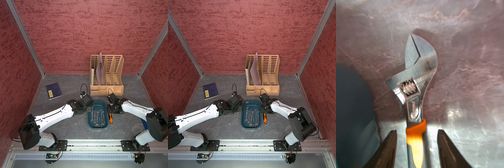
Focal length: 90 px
<question>Is 3 centimeters more than the distance from the fingertips to the adjustable wrench near (414, 81)?</question>
<answer>No.</answer>
<question>Is 9.7 centimeters more than the distance from the fingertips to the storage box near (341, 94)?</question>
<answer>Yes.</answer>
